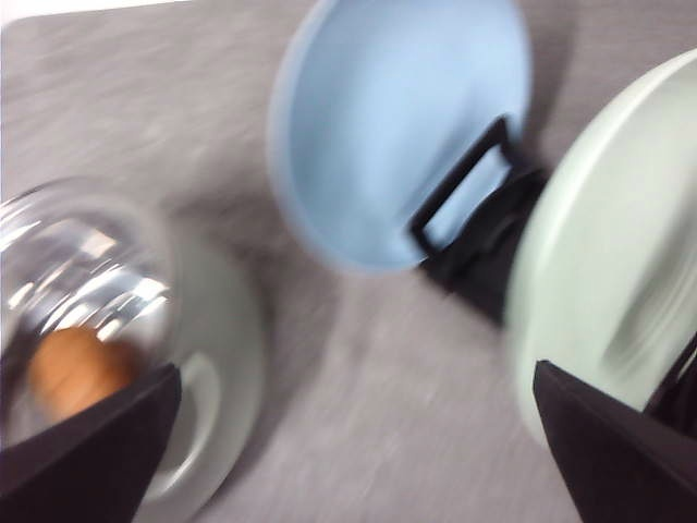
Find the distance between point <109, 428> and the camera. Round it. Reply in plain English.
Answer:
Point <109, 428> sits 8 cm from the camera.
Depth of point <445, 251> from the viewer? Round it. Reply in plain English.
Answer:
The distance between the lens and point <445, 251> is 37 cm.
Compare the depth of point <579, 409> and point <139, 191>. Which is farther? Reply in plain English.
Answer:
Of the two, point <579, 409> and point <139, 191>, the farther is point <139, 191>.
